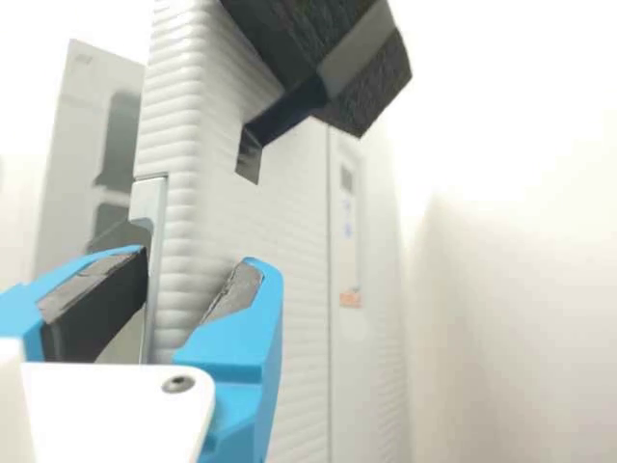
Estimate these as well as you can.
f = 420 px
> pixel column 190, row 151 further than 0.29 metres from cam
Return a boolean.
false
